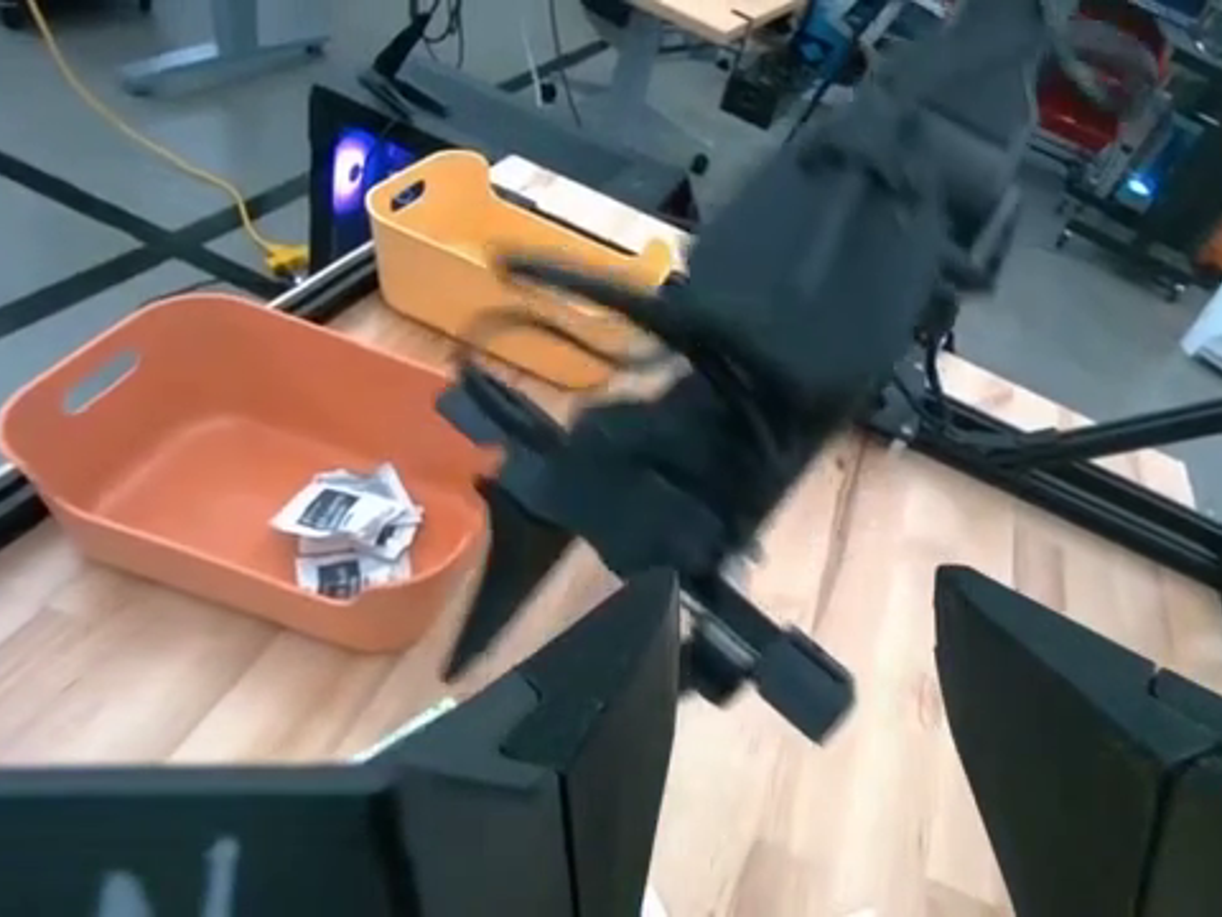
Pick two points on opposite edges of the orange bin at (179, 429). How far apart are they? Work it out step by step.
Physical size ≈ 15.2 cm
Edges: (200, 594), (297, 323)
Apparent size = sqrt((297 - 200)^2 + (594 - 323)^2) = 288 px
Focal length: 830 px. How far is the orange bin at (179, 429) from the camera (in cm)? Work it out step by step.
Depth = focal length * physical size / apparent size = 830 * 15.2 / 288 = 43.8 cm
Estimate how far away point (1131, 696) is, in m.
0.069
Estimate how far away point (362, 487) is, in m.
0.461
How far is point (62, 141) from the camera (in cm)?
192.3
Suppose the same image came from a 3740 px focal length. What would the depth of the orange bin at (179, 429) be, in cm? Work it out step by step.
Depth = focal length * physical size / apparent size = 3740 * 15.2 / 288 = 197.4 cm
